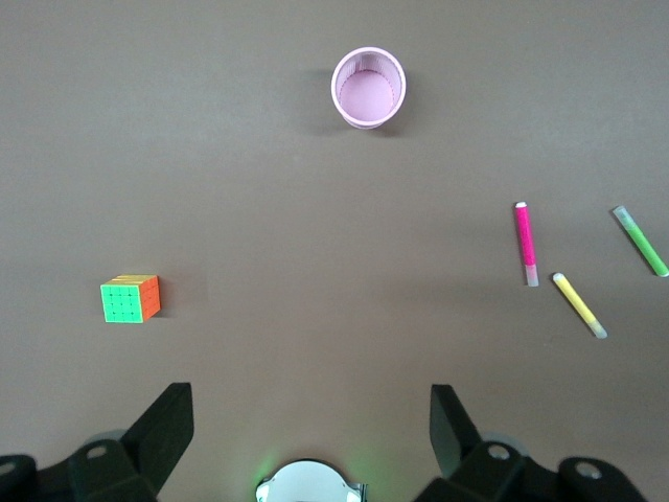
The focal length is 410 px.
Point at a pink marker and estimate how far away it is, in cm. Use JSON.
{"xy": [521, 208], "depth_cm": 59.8}
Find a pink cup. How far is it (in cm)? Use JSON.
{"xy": [368, 78], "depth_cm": 57.3}
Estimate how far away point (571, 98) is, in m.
0.570
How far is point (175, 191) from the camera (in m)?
0.628
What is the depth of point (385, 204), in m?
0.617
